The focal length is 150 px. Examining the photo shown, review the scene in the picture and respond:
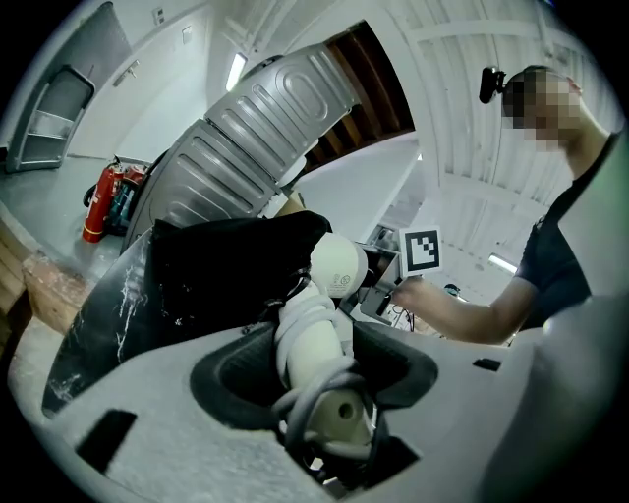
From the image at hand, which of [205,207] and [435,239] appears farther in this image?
[205,207]

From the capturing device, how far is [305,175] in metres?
2.49

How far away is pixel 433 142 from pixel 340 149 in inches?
44.99

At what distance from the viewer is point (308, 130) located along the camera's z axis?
0.66 m

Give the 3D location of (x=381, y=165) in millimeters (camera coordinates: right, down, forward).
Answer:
(796, -996, 1507)

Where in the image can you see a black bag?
(226, 265)

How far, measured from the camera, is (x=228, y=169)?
1.832ft

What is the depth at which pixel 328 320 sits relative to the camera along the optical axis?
4.20 inches

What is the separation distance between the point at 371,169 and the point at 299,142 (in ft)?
4.10

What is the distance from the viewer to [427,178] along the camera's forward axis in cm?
154.5

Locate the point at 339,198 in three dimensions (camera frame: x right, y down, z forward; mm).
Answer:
(297, -595, 1643)

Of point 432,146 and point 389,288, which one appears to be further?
point 432,146

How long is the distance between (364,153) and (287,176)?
1.67 metres

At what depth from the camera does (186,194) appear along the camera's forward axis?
1.633 feet

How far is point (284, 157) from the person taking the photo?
0.67 meters

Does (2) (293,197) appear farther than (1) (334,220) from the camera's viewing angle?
No

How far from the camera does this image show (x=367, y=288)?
21.9 centimetres

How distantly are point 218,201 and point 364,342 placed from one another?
750 millimetres
